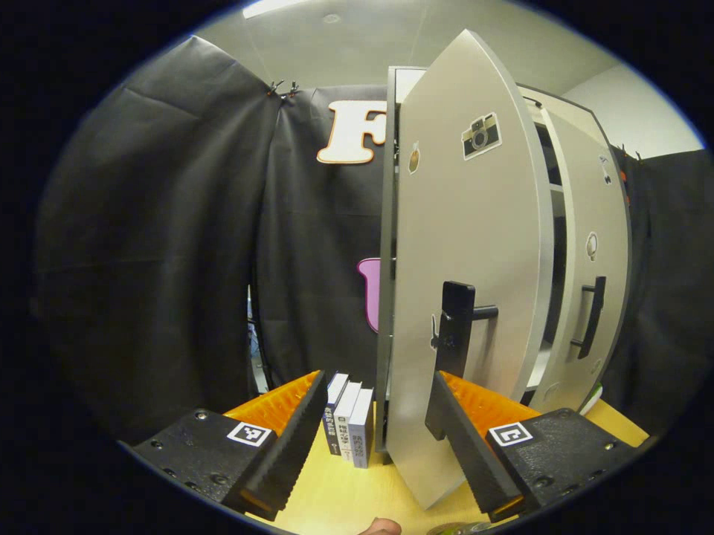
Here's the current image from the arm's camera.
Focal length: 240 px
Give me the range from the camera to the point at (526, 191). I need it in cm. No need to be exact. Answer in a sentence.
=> The distance from the camera to the point at (526, 191) comes out to 11 cm.
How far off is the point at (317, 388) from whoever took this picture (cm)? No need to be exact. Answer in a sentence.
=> The distance between the lens and the point at (317, 388) is 11 cm.
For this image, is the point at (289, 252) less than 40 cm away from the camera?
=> No
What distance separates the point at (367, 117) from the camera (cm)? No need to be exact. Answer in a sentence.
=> Looking through the camera, the point at (367, 117) is about 65 cm away.
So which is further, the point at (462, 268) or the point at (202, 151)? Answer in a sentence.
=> Depth comparison of the point at (462, 268) and the point at (202, 151): the farther is the point at (202, 151).
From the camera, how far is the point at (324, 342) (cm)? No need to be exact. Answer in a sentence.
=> The point at (324, 342) lies at roughly 76 cm from the camera.
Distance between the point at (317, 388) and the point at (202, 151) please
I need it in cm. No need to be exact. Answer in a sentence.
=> The point at (317, 388) and the point at (202, 151) sit about 61 cm from each other.
